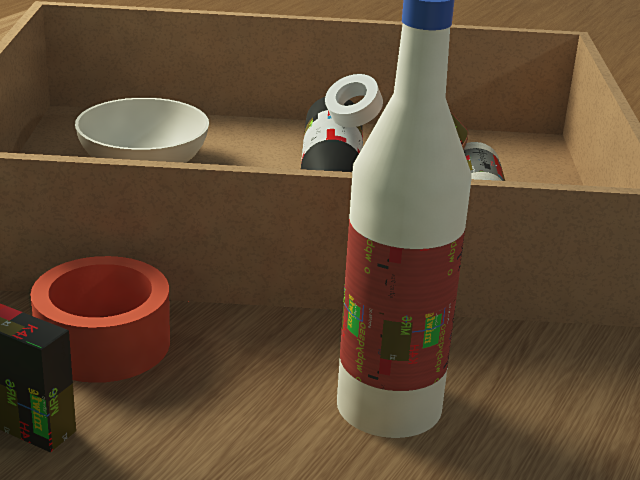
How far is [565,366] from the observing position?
0.847 meters

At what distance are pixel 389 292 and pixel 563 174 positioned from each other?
49.9 centimetres

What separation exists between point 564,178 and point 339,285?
1.175ft

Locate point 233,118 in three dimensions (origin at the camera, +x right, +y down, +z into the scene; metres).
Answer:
(-0.097, -0.136, 1.237)

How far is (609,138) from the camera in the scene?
40.68 inches

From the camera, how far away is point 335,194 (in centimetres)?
85.2

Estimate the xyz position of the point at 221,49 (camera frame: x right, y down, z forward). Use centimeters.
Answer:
(-10.8, -20.9, 120.6)

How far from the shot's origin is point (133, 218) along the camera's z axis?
0.867 meters

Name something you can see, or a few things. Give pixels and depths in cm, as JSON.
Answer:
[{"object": "bowl", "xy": [142, 130], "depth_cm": 115.5}]

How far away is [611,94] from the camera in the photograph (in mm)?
1035

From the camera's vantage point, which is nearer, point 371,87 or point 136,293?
point 136,293

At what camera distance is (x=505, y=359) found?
85.1cm

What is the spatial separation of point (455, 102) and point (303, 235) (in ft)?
1.379

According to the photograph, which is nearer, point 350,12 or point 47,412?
point 47,412

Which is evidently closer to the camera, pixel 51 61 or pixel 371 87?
pixel 371 87

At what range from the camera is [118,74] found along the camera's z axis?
1223mm

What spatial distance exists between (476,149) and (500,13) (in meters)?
3.165

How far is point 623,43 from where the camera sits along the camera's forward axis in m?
3.848
